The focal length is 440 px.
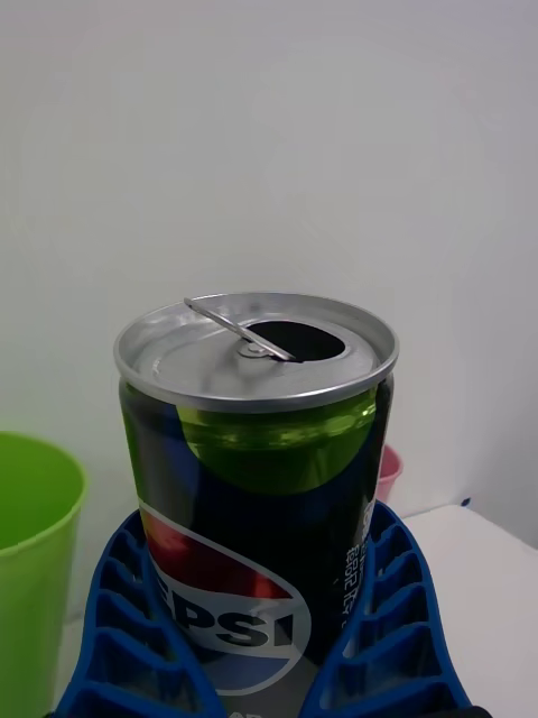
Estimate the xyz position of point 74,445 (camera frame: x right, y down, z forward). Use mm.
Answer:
(-179, 79, 408)

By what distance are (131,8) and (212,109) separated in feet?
0.294

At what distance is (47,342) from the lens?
1.205 ft

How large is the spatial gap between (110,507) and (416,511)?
57.0 centimetres

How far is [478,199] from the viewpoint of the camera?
0.615 metres

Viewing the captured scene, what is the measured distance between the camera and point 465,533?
0.806 m

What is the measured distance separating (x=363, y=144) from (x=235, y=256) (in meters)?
0.196

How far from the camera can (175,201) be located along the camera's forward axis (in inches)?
15.44

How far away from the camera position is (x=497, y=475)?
93.3 centimetres

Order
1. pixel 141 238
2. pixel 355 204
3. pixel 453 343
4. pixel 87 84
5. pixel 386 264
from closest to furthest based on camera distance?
1. pixel 87 84
2. pixel 141 238
3. pixel 355 204
4. pixel 386 264
5. pixel 453 343

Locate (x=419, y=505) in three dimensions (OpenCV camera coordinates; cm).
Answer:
(27.7, 26.2, 79.7)

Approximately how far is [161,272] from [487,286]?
1.737 ft

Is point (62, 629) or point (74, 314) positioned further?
point (74, 314)

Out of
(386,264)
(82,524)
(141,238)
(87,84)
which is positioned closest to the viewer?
(87,84)

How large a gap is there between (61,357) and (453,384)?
1.980ft

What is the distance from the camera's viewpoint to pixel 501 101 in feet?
1.886

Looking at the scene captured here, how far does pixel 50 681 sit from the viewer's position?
32.3 centimetres

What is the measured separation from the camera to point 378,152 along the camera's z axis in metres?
0.495

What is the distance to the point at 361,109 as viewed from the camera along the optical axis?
0.465 meters

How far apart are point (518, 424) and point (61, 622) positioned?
893mm

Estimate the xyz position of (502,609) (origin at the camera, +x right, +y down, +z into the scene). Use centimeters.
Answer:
(33.4, 35.3, 62.0)

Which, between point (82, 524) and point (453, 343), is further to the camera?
point (453, 343)

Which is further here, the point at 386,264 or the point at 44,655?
the point at 386,264
